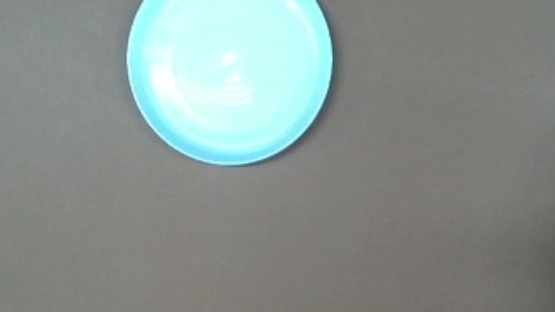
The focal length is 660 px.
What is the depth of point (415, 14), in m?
0.587
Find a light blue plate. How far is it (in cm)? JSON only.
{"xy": [230, 48], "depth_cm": 59.6}
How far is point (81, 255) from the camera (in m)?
0.640
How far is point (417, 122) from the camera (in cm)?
60.1
